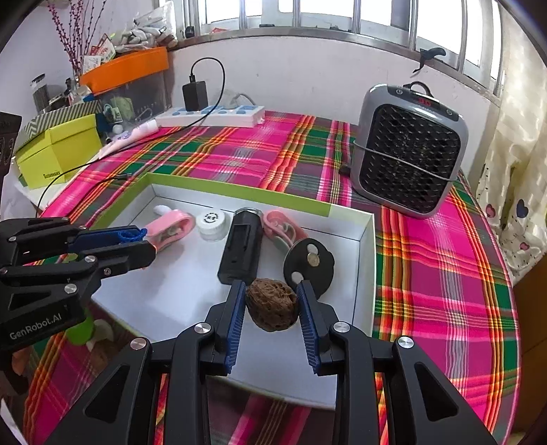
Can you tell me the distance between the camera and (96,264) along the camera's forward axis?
87mm

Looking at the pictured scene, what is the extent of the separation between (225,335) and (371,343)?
5.7 cm

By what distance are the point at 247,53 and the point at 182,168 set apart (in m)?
0.388

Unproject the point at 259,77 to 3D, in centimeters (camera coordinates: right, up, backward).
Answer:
(-3.3, 37.1, -46.3)

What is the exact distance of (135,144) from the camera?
363 millimetres

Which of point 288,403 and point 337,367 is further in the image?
point 288,403

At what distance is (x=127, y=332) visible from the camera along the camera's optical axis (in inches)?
4.85

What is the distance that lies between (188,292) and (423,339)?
0.191 metres

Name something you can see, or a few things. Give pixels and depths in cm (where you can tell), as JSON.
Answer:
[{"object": "tray", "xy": [235, 193], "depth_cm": 19.5}, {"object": "grey heater", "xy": [408, 154], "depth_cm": 17.1}, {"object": "black disc", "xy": [309, 264], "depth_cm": 15.0}, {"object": "yellow-green box", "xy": [60, 151]}, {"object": "brown walnut", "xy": [272, 306], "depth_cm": 9.9}, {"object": "charger", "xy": [195, 96], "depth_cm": 37.9}]

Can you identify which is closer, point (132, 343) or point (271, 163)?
point (132, 343)

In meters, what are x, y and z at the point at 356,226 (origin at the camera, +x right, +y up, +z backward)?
(0.071, -0.003, -0.177)

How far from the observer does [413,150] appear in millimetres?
165

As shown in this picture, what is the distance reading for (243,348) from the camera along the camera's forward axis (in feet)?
0.410

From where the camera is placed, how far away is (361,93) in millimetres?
416

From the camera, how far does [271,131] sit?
0.368 m

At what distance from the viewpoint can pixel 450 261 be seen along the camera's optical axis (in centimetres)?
17.1

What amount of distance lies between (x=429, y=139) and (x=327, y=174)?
0.137 meters
